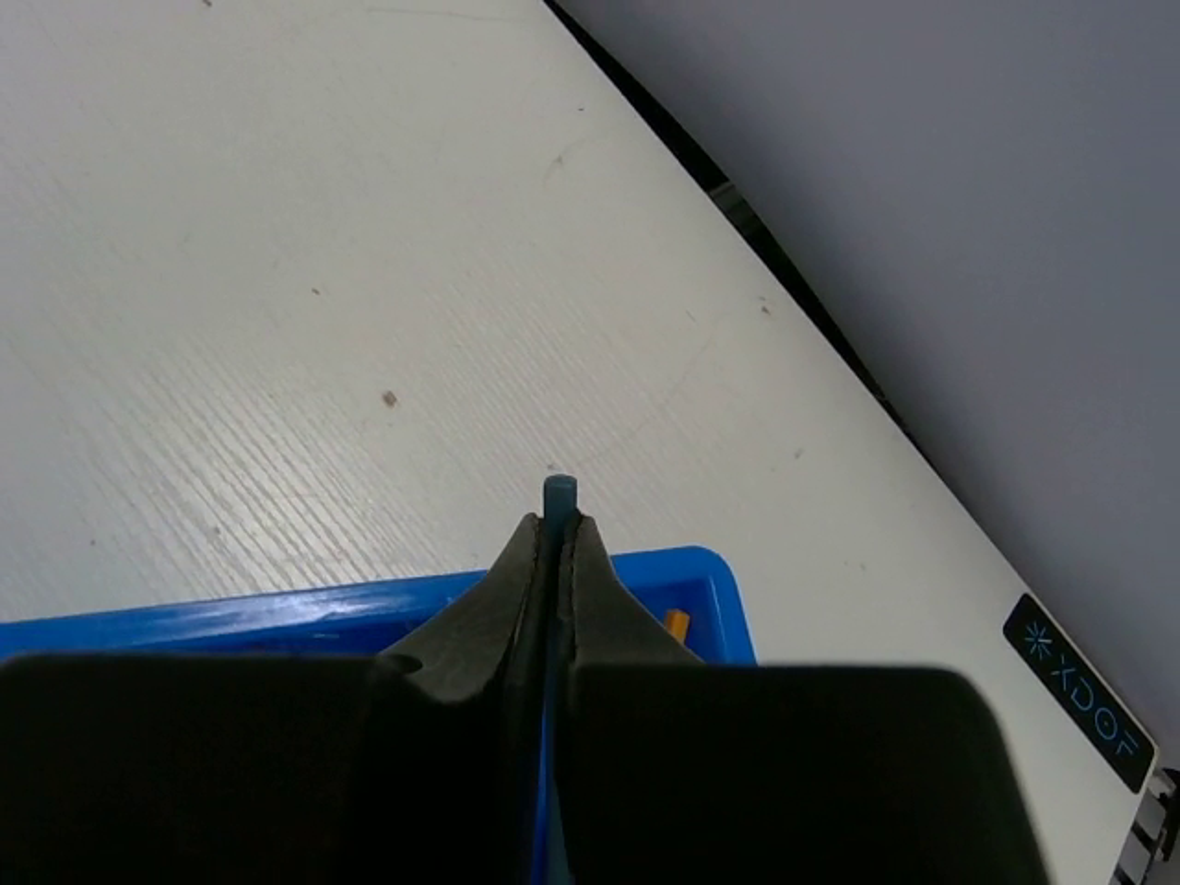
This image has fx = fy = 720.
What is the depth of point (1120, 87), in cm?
26.3
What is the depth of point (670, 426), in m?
0.34
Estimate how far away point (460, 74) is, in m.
0.37
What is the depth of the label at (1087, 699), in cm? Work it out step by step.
Physical span: about 11.2 cm
Opposite edges: (1014, 609), (1148, 774)
Span in the image = sqrt((1148 - 1014)^2 + (774 - 609)^2) = 213 px
Distance = focal length * physical span / span in the image = 720 * 11.2 / 213 = 37.9 cm
